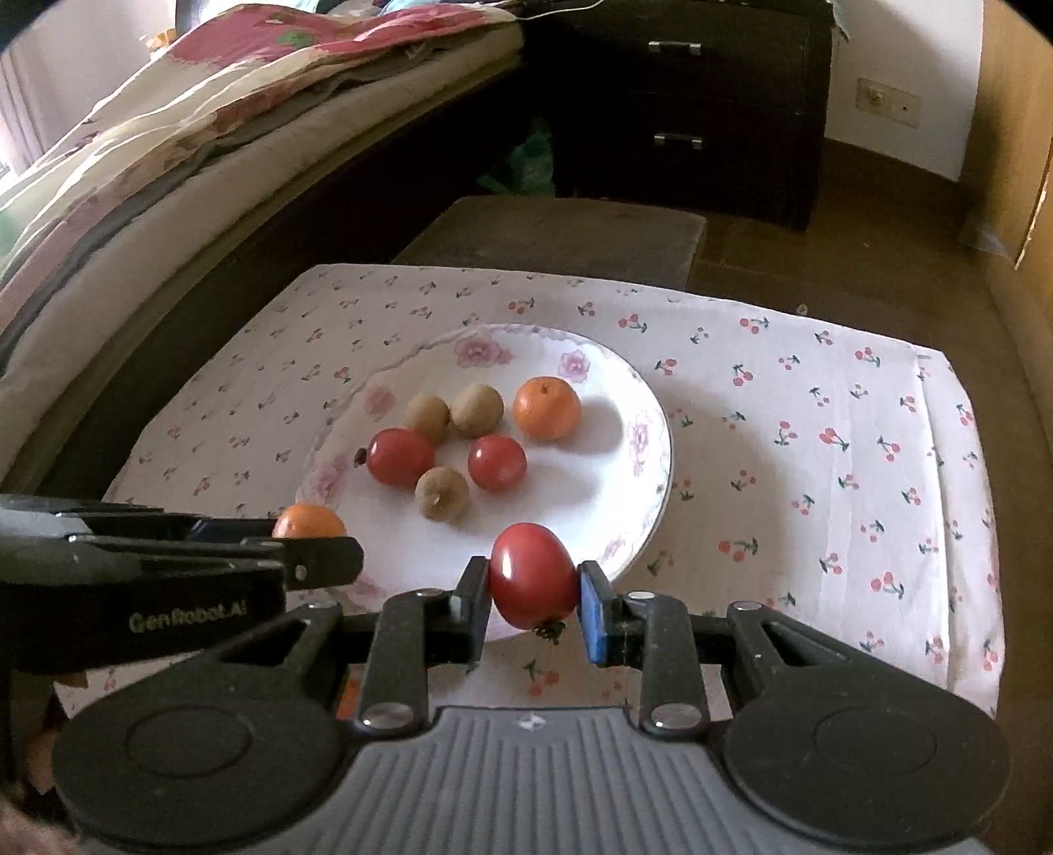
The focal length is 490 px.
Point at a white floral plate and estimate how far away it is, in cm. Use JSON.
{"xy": [613, 402], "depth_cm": 25.3}
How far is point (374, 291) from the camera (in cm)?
39.3
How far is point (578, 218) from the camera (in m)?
0.435
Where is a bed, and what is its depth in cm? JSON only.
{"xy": [198, 132], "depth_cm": 31.1}
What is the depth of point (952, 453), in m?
0.211
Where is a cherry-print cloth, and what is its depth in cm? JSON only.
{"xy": [823, 461], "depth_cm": 23.1}
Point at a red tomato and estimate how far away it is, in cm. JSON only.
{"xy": [535, 576], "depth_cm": 13.3}
